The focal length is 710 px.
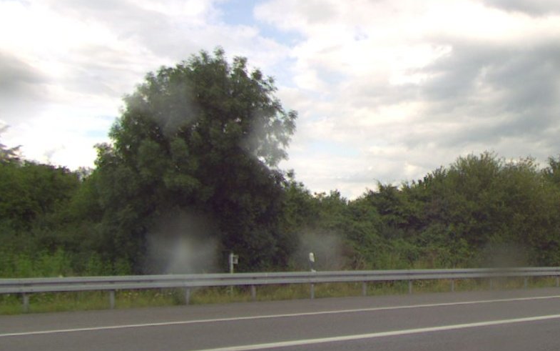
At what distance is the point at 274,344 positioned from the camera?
1019cm

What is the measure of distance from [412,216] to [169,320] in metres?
30.3

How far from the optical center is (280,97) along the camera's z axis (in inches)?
1102

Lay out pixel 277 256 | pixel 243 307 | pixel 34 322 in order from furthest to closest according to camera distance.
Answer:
pixel 277 256 → pixel 243 307 → pixel 34 322

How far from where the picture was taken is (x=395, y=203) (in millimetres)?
42785

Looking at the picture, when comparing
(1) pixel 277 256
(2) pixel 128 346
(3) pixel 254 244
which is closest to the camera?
(2) pixel 128 346

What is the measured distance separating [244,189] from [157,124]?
4060 millimetres

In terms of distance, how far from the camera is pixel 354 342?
10459 millimetres

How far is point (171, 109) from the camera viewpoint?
26887mm

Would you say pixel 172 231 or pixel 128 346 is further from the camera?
pixel 172 231

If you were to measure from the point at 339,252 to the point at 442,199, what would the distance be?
30.7ft

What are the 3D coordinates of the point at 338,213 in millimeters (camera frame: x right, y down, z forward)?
(3262, 2005, 38858)

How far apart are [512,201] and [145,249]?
23.4 m

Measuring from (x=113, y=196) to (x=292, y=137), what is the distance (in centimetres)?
709

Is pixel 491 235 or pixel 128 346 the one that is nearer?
pixel 128 346

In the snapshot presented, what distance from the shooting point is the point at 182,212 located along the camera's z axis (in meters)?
28.0

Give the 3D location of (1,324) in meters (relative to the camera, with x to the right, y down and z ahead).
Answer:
(-5.00, 2.61, 13.21)

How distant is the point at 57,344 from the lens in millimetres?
10390

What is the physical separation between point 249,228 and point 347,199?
16.4 m

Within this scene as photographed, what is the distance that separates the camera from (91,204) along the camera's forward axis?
34273mm

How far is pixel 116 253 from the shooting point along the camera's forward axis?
2847cm

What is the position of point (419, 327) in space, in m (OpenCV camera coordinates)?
(2.47, 2.57, 12.13)
